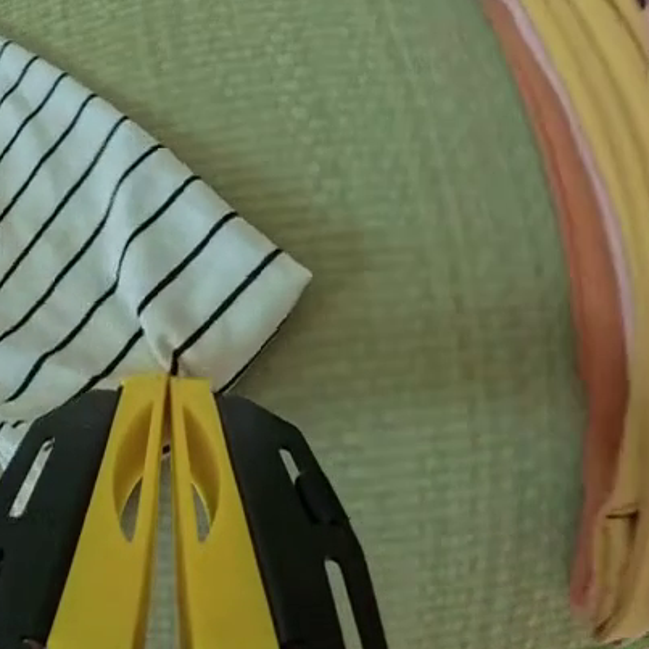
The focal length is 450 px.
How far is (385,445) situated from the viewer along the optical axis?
0.593ft

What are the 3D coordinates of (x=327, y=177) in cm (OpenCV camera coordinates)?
(0.4, -6.1, 18.9)

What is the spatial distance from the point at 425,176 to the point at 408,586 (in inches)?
6.84

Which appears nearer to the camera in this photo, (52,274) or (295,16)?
(52,274)

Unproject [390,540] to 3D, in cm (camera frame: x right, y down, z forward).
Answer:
(3.2, 8.6, 17.7)

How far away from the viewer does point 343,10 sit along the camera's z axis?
20.3 centimetres

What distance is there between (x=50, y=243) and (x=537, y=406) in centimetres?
21.9

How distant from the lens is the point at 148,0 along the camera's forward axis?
7.36 inches

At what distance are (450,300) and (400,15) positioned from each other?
141 mm

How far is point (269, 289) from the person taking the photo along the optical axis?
0.529ft

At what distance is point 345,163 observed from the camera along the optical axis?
0.191 metres

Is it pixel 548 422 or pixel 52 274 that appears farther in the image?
pixel 548 422

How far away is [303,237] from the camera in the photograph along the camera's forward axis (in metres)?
0.182

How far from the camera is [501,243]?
0.664 feet

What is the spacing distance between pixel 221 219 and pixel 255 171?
0.033 m

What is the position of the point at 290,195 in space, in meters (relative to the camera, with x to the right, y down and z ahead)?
(-0.012, -0.052, 0.184)

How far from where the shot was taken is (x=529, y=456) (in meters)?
0.195

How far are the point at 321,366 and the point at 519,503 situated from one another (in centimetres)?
11.1

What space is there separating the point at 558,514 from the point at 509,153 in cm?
16.5

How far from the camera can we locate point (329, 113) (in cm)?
19.4

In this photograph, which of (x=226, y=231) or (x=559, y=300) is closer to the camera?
(x=226, y=231)
